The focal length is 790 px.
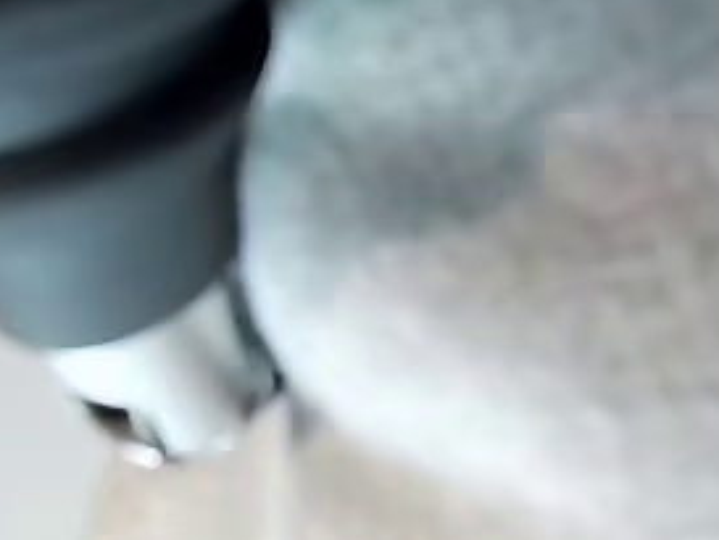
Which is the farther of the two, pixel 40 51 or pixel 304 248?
pixel 304 248

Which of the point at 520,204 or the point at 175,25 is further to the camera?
the point at 520,204

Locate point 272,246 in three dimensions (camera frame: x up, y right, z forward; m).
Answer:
(0.002, -0.009, 0.076)

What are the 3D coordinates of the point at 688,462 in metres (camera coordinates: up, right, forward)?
(-0.015, 0.026, 0.065)

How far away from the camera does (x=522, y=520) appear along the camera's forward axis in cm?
7.5

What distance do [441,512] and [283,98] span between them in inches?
1.72

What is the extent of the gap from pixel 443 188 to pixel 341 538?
0.130ft

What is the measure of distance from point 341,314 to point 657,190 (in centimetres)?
3.1

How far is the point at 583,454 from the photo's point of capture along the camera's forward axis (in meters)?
0.07

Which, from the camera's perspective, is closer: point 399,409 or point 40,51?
point 40,51

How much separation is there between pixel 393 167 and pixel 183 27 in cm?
2.6

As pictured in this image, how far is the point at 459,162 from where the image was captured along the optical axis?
6.9cm

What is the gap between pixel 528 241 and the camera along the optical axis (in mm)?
72

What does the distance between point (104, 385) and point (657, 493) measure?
0.205ft

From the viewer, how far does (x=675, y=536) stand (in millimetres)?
67

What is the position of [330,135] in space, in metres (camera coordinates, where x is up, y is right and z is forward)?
(0.011, -0.003, 0.067)

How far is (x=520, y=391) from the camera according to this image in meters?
0.07

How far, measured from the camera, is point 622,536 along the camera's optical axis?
6.9 cm

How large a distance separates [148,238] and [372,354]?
27 millimetres

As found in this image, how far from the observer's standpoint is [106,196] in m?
0.06

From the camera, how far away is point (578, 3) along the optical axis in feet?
0.23
